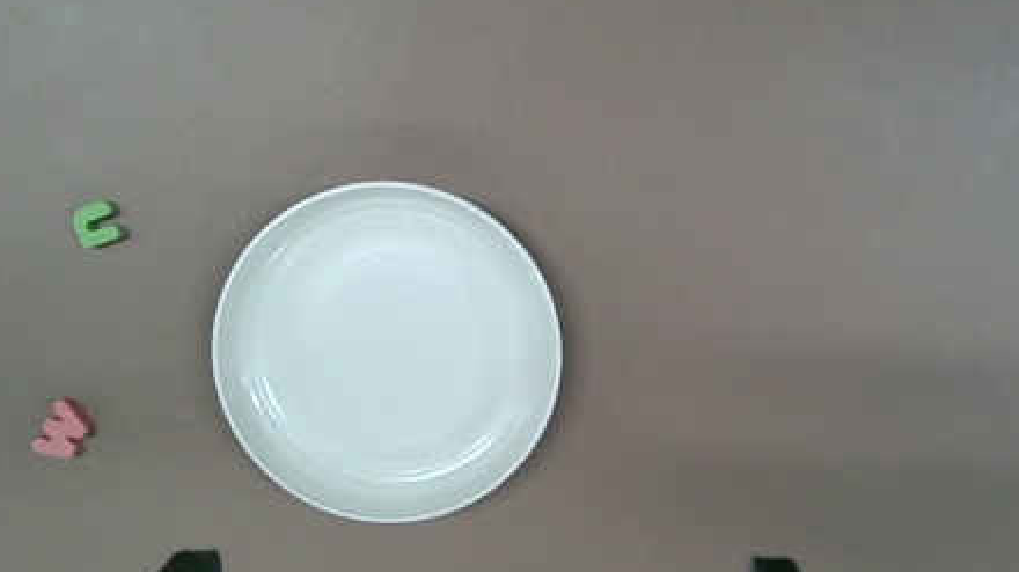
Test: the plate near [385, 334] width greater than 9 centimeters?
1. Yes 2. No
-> 1.
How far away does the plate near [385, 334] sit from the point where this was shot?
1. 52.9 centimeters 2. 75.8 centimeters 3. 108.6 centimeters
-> 1.
